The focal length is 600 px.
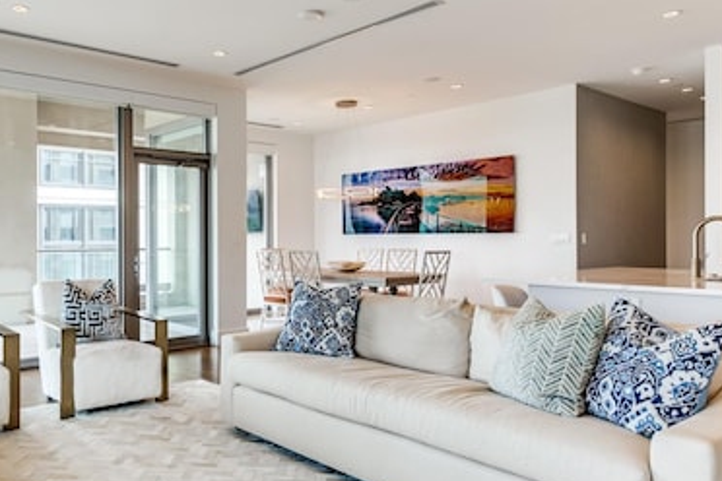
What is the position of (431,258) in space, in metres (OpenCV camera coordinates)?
(0.82, 0.23, 7.58)

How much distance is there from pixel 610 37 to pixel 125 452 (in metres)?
4.90

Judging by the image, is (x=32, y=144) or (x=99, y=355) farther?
(x=32, y=144)

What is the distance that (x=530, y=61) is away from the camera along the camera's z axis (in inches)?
234

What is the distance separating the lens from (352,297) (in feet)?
11.8

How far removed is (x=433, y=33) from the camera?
4.98 meters

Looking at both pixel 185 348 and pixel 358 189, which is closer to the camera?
pixel 185 348

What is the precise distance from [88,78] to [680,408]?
16.9ft

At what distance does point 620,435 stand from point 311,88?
5.23m

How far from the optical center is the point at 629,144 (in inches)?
310

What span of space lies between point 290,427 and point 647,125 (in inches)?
271

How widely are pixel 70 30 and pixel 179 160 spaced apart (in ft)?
6.22

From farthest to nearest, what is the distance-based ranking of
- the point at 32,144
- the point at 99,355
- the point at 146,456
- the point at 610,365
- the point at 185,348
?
the point at 185,348
the point at 32,144
the point at 99,355
the point at 146,456
the point at 610,365

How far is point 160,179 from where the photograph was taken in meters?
6.04

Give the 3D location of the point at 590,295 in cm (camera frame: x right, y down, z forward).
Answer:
(135, 33, 388)

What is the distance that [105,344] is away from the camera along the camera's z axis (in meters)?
3.98

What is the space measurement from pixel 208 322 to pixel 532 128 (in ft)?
14.1

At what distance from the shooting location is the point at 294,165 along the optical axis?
942 centimetres

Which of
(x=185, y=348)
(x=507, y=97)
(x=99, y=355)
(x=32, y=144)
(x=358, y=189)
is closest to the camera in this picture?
(x=99, y=355)

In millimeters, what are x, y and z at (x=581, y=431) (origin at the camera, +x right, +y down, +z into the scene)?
(744, 665, 2238)

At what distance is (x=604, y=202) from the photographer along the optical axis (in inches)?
289

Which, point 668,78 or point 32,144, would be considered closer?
point 32,144

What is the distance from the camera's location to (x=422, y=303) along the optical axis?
337 cm
